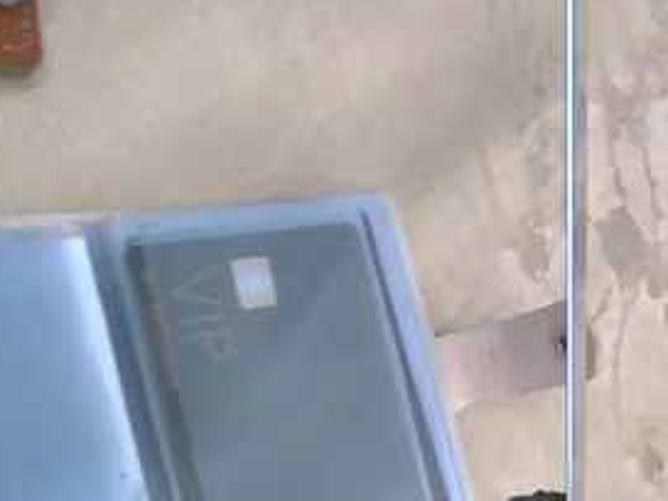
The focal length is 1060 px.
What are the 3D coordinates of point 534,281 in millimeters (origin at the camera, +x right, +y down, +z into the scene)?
(62, 9, 326)

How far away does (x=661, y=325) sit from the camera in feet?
1.173

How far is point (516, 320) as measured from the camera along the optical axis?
12.05 inches

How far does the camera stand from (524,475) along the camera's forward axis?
0.989 ft

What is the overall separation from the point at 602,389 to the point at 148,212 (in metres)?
0.160

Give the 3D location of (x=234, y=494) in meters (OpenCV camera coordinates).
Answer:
(-0.019, 0.051, 0.229)

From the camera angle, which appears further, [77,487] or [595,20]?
[595,20]

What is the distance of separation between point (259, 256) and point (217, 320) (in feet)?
0.058

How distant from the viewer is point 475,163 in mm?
322

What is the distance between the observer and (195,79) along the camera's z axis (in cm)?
27.3

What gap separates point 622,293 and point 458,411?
90mm

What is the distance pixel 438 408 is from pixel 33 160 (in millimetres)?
103

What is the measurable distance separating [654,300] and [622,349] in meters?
0.028

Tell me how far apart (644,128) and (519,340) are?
12.3cm

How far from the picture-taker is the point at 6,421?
8.40 inches

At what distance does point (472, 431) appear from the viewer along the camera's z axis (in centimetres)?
29.4

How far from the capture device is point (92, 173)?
0.251m

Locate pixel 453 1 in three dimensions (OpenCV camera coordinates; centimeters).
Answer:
(3.8, -7.6, 33.4)

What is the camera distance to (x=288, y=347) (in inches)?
9.59
